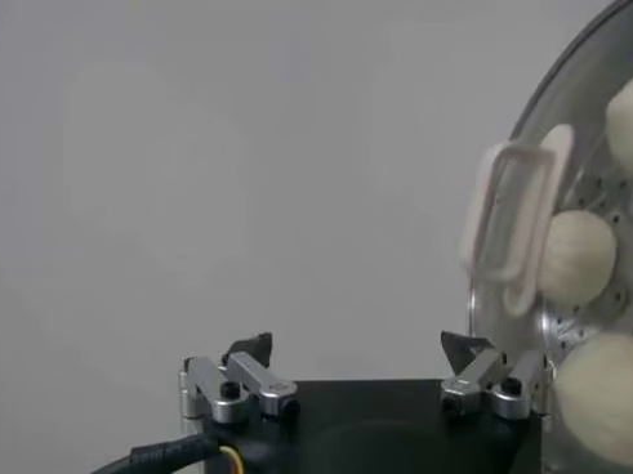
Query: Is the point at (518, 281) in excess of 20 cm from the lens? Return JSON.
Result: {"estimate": true}
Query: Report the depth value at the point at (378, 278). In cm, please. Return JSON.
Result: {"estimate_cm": 63.7}
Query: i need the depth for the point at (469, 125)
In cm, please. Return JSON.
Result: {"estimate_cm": 60.6}
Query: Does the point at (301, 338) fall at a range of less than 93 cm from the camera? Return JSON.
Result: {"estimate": true}
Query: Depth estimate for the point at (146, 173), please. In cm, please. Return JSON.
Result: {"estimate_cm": 61.8}
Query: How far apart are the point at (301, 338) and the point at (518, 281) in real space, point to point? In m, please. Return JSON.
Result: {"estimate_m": 0.441}
